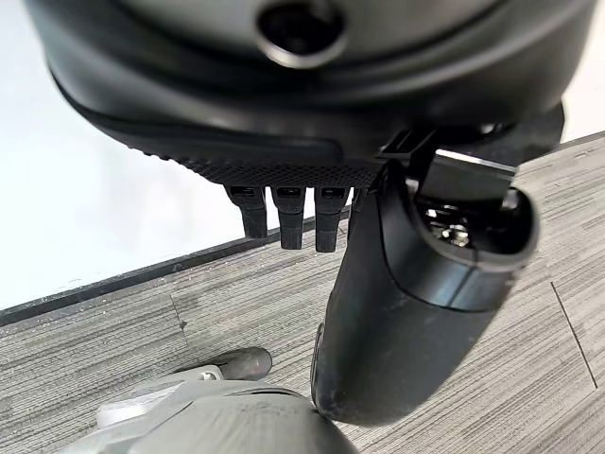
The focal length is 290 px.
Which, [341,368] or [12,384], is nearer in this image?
[341,368]

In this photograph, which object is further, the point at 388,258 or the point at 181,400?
the point at 181,400

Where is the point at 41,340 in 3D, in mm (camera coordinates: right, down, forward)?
(-459, 172, 474)

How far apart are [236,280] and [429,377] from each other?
0.54m

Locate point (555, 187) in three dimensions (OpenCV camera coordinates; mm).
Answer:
(745, -156, 888)

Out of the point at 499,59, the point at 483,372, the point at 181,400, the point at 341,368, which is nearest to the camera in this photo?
the point at 499,59

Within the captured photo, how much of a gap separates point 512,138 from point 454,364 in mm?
53

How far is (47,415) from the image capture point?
457 mm

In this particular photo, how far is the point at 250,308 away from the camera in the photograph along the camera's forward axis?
575mm

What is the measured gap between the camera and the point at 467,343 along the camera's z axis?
66 mm

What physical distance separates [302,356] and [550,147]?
590mm

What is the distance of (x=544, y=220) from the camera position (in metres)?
0.85

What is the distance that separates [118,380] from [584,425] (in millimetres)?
1103

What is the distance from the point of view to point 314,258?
0.63 m

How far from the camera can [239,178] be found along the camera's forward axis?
0.09 meters

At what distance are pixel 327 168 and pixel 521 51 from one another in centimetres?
4.4

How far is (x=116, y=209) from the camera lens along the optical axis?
1.400 ft

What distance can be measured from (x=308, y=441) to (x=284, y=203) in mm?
96

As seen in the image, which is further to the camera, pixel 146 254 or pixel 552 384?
pixel 552 384

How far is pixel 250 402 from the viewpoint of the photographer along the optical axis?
0.13m

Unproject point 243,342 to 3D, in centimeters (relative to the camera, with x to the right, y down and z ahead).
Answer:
(-14.1, 20.4, 55.8)

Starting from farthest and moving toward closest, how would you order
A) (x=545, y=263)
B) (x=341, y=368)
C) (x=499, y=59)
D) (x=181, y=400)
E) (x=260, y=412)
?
(x=545, y=263), (x=181, y=400), (x=260, y=412), (x=341, y=368), (x=499, y=59)

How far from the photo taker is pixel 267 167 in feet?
0.25
